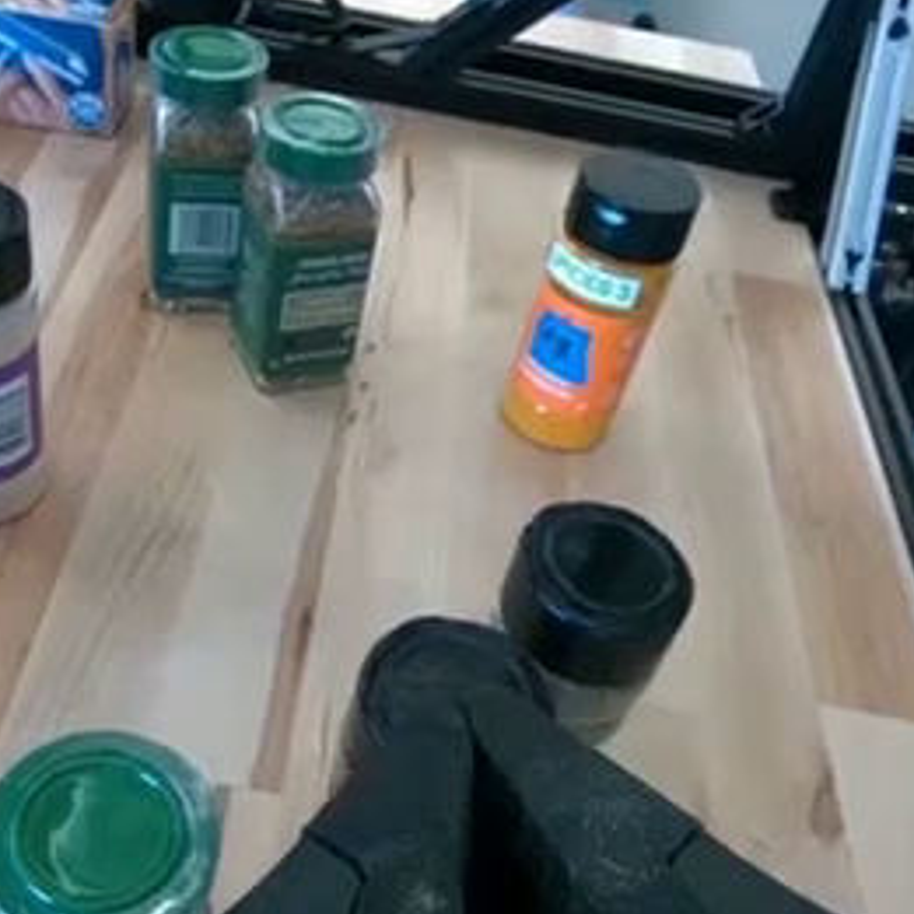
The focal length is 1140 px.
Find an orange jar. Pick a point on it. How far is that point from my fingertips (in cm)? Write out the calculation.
Where the fingertips would meet: pixel (448, 744), depth ≈ 11.0 cm
Orange jar: pixel (635, 197), depth ≈ 39.6 cm
Ahead = object depth - fingertip depth = 39.6 - 11.0 = 28.6 cm
Right of the fingertips ≈ 9.2 cm
Down from the fingertips ≈ -14.1 cm
Distance = √(ahead² + right² + down²) = √(28.6² + 9.2² + (-14.1)²) = 33.2 cm
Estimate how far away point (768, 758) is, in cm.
37.8
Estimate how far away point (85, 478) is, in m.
0.418
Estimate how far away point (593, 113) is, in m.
0.655
